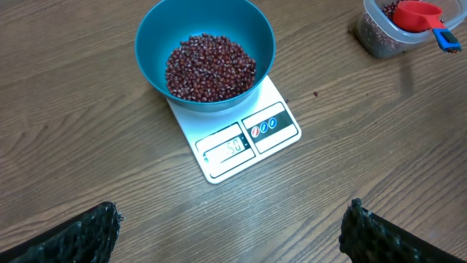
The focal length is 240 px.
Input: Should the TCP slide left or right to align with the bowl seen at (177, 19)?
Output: left
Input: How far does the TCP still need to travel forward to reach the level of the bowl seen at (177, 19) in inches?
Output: 11.4
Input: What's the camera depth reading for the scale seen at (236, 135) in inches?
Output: 13.1
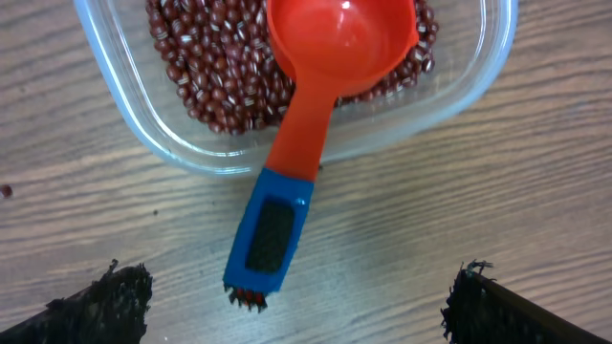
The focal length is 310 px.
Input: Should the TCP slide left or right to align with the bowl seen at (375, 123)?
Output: right
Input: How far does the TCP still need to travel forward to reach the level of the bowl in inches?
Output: 2.2
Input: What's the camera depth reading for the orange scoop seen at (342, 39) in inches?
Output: 6.0
